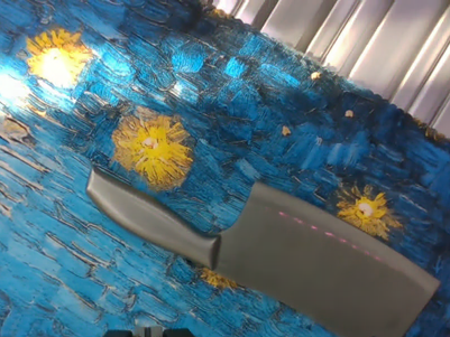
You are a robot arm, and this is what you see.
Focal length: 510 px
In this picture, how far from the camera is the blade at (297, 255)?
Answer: I'd estimate 407 mm.
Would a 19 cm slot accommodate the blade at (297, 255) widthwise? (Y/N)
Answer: Y
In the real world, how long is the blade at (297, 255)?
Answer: It's 166 mm long.
